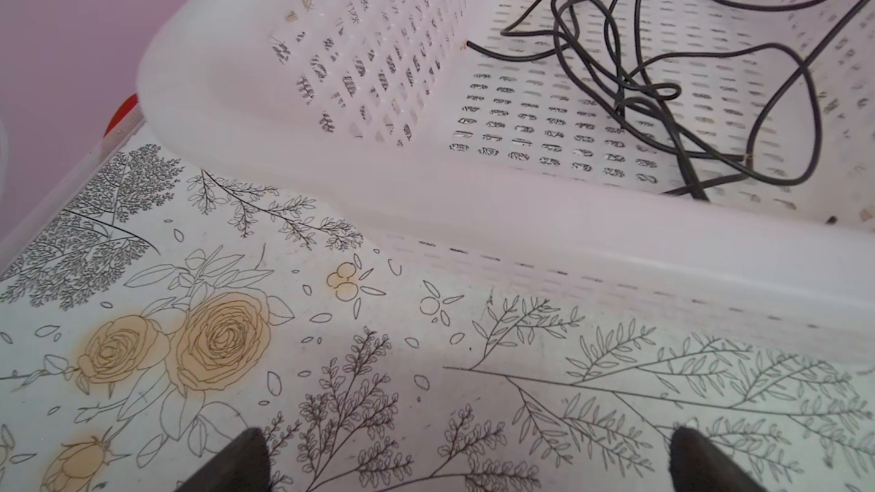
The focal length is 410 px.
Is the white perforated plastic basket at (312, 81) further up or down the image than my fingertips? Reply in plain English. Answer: In the image, the white perforated plastic basket at (312, 81) appears further up.
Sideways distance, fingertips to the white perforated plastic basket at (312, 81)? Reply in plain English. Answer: To line the gripper up with the white perforated plastic basket, it needs to move 5.2 centimetres to the left.
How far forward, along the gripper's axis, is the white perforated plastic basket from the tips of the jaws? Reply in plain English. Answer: Along the tool axis, the white perforated plastic basket sits beyond the tool tip by 8.0 centimetres.
